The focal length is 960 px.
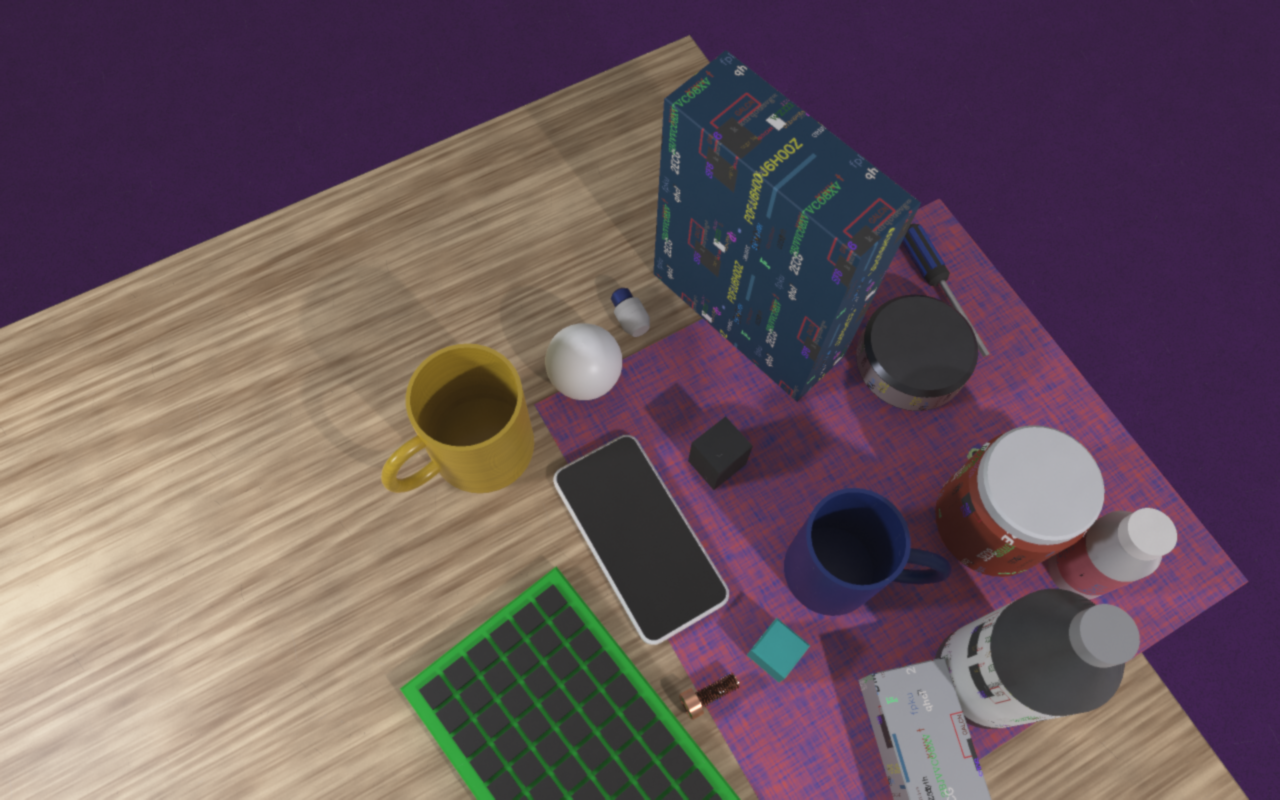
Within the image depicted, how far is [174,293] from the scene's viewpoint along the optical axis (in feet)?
2.488

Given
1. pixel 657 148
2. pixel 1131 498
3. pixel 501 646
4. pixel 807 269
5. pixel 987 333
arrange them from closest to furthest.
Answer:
pixel 807 269, pixel 501 646, pixel 1131 498, pixel 987 333, pixel 657 148

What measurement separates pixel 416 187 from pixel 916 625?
52.1cm

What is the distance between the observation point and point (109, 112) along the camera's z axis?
5.954ft

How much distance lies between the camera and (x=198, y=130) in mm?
1803

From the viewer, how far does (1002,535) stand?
2.009 feet

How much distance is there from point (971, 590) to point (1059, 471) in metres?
0.117

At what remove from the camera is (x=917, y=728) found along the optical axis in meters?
0.607

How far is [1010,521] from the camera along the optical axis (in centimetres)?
59.8

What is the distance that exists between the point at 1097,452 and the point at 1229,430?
1096mm

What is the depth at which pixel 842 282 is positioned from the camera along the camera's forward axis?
0.568 metres

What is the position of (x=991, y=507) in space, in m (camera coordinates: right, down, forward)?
(0.221, 0.068, 0.606)

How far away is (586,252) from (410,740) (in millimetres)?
388

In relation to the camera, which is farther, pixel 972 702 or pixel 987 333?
pixel 987 333

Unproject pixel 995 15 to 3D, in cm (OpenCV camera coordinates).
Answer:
(71.8, -77.7, 194.5)

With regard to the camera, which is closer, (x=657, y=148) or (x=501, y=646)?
(x=501, y=646)

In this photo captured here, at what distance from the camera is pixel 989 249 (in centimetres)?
173.5

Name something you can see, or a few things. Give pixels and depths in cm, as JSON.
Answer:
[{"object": "plug", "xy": [630, 312], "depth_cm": 73.5}, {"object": "mug", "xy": [465, 414], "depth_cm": 72.0}]
